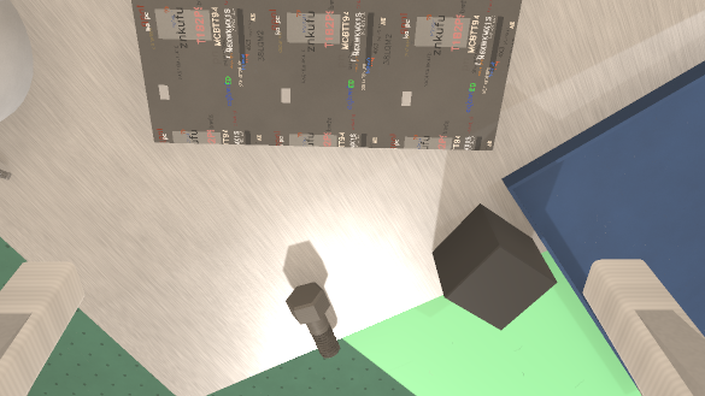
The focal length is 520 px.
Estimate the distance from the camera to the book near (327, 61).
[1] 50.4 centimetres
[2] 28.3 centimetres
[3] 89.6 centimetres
[2] 28.3 centimetres
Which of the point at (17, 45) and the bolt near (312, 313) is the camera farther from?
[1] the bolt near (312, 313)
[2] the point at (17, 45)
[1] the bolt near (312, 313)
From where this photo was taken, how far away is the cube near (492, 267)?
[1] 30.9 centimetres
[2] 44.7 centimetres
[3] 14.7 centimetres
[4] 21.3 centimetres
[1] 30.9 centimetres
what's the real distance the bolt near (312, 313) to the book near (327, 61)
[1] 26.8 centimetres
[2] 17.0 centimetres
[2] 17.0 centimetres
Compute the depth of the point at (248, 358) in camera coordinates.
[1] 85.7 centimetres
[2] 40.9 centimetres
[2] 40.9 centimetres
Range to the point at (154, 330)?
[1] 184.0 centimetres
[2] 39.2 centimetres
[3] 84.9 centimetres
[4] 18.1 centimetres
[2] 39.2 centimetres
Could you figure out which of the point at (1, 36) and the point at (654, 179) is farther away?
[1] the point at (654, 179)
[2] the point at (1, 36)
[1] the point at (654, 179)
